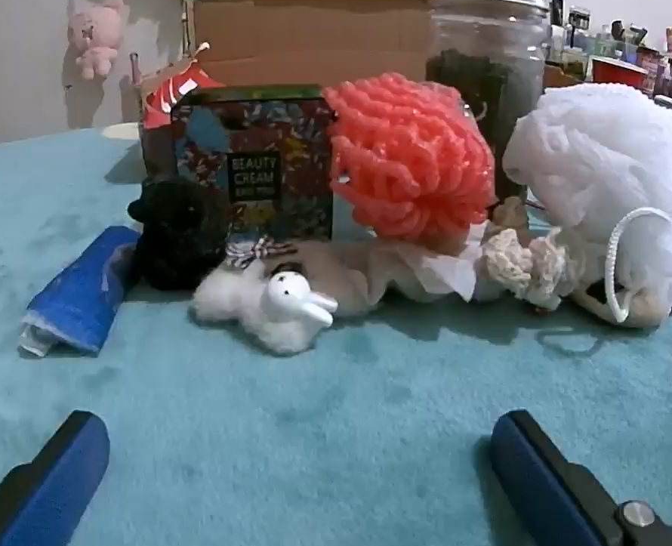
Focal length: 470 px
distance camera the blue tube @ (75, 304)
13.4 cm
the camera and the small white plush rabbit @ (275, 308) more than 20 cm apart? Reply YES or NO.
NO
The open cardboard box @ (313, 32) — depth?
47.3 cm
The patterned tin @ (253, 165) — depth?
18.9 cm
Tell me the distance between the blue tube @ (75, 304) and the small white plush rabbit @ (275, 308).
6.7 cm
